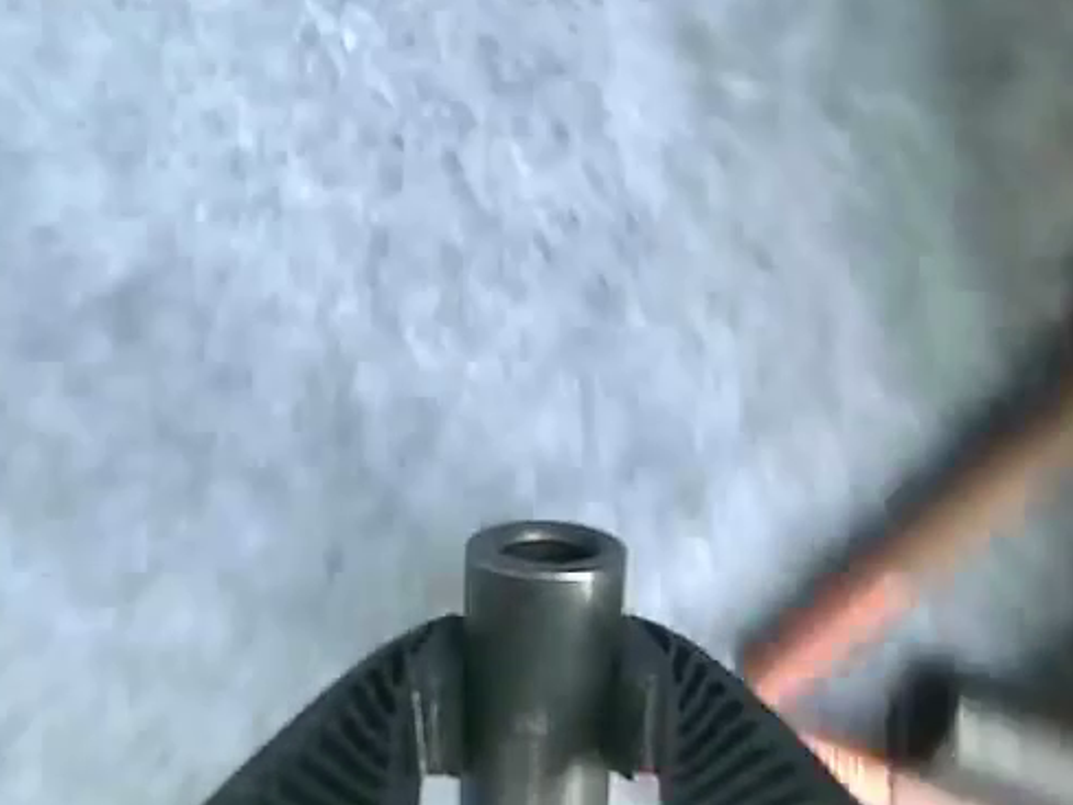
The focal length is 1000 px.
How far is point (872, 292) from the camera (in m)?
0.139
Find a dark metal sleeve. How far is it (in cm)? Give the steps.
Position in the image: (543, 597)
Edges: (465, 685), (607, 689)
Apparent size = √((607 − 465)² + (689 − 685)²) = 142 px
Real size ≈ 1.6 cm
Distance = focal length × real size ÷ apparent size = 1000 × 1.6 ÷ 142 = 11.3 cm
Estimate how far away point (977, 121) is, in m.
0.134
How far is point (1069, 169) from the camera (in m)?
0.137
